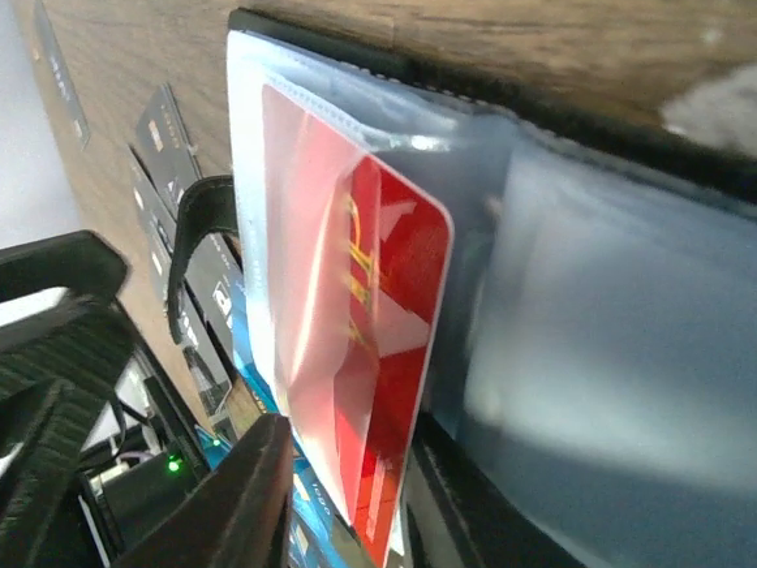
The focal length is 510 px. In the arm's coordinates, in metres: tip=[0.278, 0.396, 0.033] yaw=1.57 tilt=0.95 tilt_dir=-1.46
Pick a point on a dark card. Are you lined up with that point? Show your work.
Dark card: pixel (55, 51)
Spot straight below the gripper: (358, 435)
Offset right in the image ~ -0.321 m
Offset up in the image ~ 0.032 m
Image right, in the arm's axes = (cos(yaw), sin(yaw)) = (cos(1.57), sin(1.57)) = (0.001, 1.000)
Image up, in the arm's axes = (-sin(yaw), cos(yaw)) = (-1.000, 0.001)
Move = offset right * image right + offset up * image up = -0.321 * (0.001, 1.000) + 0.032 * (-1.000, 0.001) = (-0.032, -0.321) m
Target = tip + move = (0.278, 0.396) + (-0.032, -0.321) = (0.246, 0.075) m
Distance to move = sqrt((-0.032)**2 + (-0.321)**2) = 0.323 m
Lined up (within 0.02 m)? 0.323 >= 0.02, so no
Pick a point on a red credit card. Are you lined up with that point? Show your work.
Red credit card: pixel (358, 240)
Spot straight below the gripper: (358, 435)
Offset right in the image ~ -0.003 m
Offset up in the image ~ 0.041 m
Image right, in the arm's axes = (cos(yaw), sin(yaw)) = (cos(1.57), sin(1.57)) = (0.001, 1.000)
Image up, in the arm's axes = (-sin(yaw), cos(yaw)) = (-1.000, 0.001)
Move = offset right * image right + offset up * image up = -0.003 * (0.001, 1.000) + 0.041 * (-1.000, 0.001) = (-0.041, -0.003) m
Target = tip + move = (0.278, 0.396) + (-0.041, -0.003) = (0.237, 0.393) m
Distance to move = sqrt((-0.041)**2 + (-0.003)**2) = 0.041 m
Lined up (within 0.02 m)? 0.041 >= 0.02, so no
